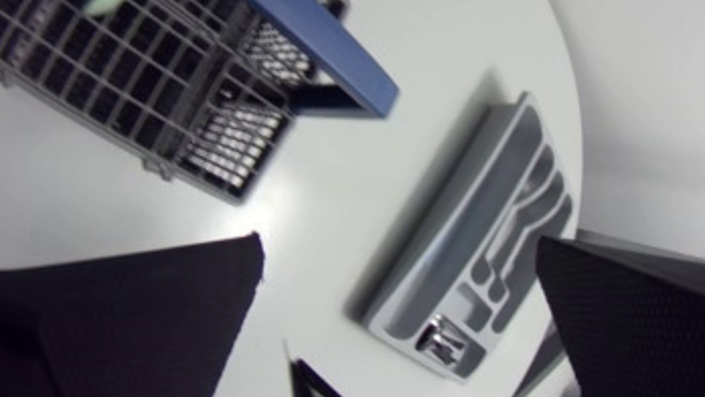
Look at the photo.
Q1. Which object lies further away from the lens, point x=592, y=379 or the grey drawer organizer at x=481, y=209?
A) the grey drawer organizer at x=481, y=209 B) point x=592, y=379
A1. A

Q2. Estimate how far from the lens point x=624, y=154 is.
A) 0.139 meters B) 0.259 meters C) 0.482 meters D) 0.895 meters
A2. D

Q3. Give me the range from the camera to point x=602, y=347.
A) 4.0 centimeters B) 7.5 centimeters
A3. B

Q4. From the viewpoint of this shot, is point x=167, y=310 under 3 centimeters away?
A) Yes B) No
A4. B

